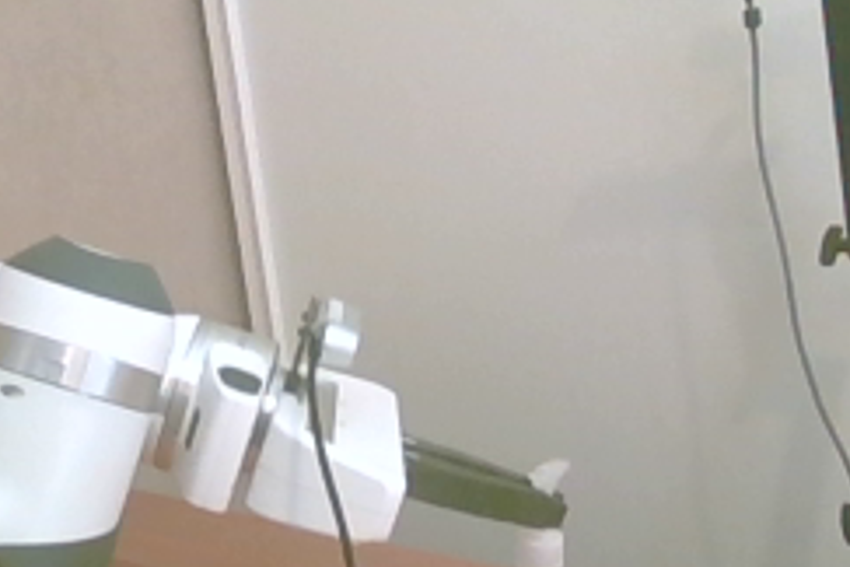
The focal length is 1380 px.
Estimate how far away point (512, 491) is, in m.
0.757
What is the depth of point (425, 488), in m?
0.749
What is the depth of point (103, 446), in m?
0.637
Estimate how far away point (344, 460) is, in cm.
66.7
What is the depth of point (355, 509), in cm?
66.9
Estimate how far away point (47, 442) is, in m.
0.624
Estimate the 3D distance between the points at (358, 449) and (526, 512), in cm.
12.0
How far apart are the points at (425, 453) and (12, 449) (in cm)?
24.1
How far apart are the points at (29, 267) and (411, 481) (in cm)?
23.8
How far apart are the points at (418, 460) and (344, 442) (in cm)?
5.9
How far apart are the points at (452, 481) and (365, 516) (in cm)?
9.5
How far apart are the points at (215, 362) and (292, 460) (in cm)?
7.7
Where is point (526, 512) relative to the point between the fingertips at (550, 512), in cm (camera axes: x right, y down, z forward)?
-1.5, -0.1, -1.0
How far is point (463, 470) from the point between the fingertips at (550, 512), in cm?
6.0
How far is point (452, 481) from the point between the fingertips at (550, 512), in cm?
6.4
